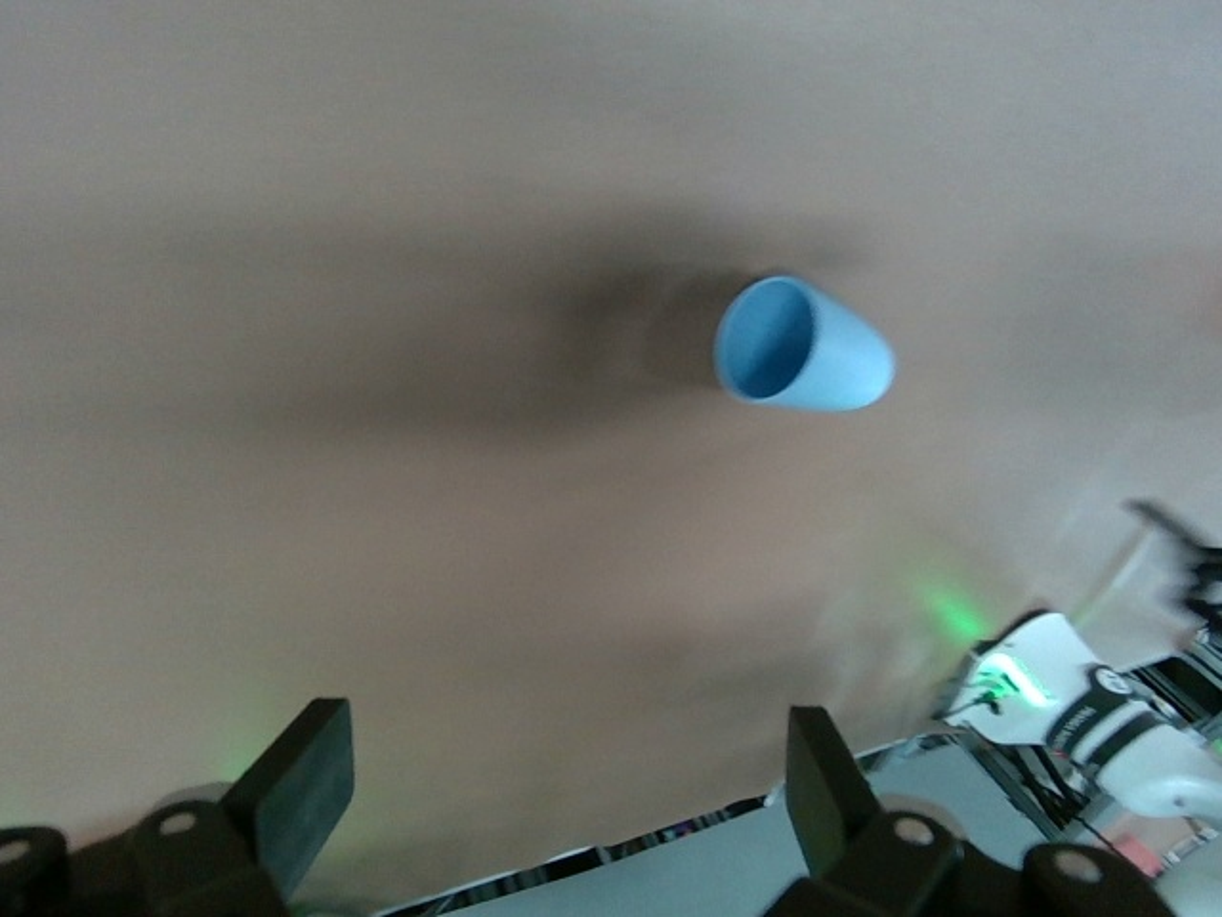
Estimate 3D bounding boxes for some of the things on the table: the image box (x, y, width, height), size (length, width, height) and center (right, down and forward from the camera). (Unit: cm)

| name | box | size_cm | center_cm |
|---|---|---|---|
| blue plastic cup | [714, 275, 181, 136] | [10.9, 7.4, 7.6] | [13.1, -7.6, 47.4] |

